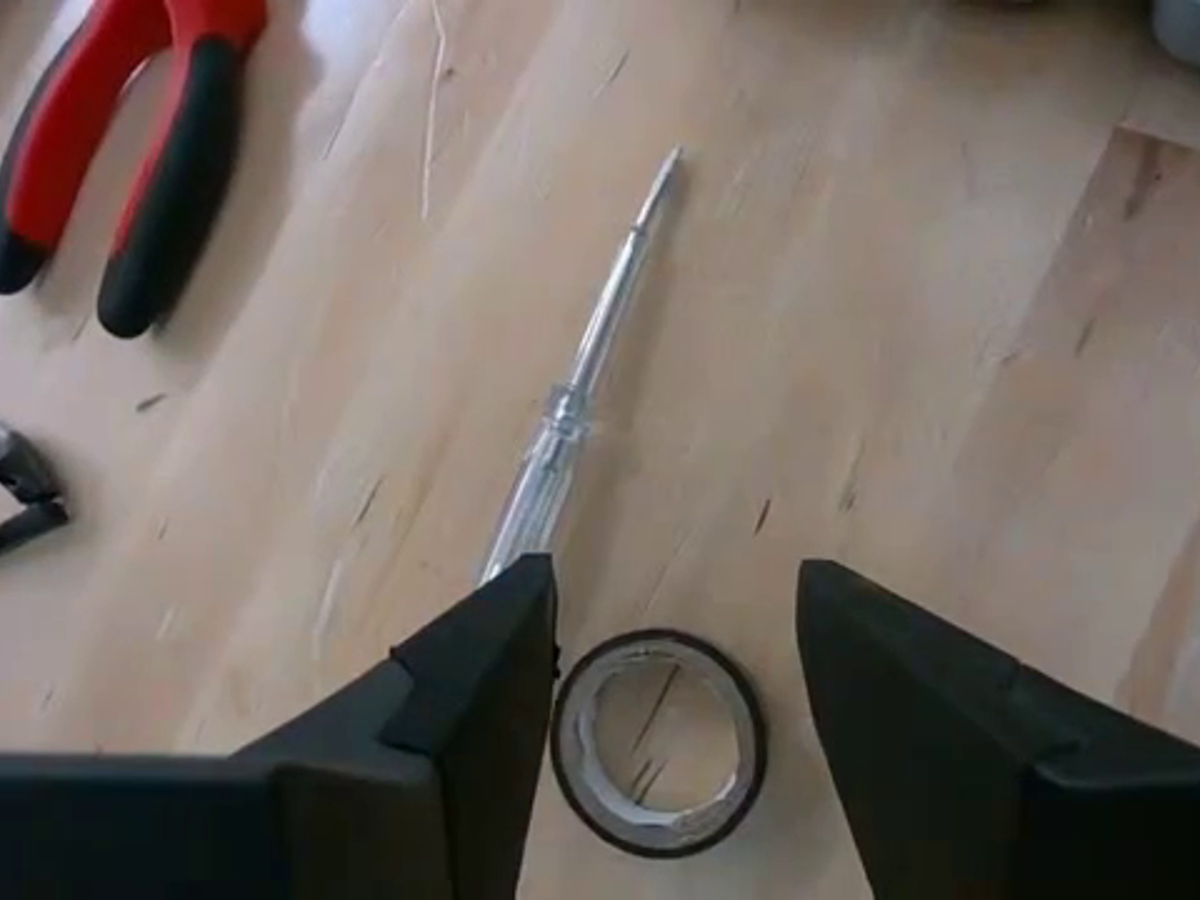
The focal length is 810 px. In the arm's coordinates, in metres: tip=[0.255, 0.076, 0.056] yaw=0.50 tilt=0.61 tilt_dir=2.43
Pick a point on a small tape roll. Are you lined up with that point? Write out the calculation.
Small tape roll: pixel (658, 746)
Where the gripper would land if it went straight down: (721, 610)
Offset right in the picture ≈ -0.014 m
Offset up in the picture ≈ -0.028 m
Picture right, in the arm's axes = (cos(yaw), sin(yaw)) = (cos(0.50), sin(0.50)) = (0.878, 0.479)
Picture up, in the arm's axes = (-sin(yaw), cos(yaw)) = (-0.479, 0.878)
Move = offset right × picture right + offset up × picture up = -0.014 × (0.878, 0.479) + (-0.028) × (-0.479, 0.878) = (0.001, -0.031) m
New position = tip + move = (0.255, 0.076) + (0.001, -0.031) = (0.256, 0.045) m
Distance to move = √(0.001² + (-0.031)²) = 0.031 m
Lined up (within 0.02 m)? 0.031 ≥ 0.02, so no
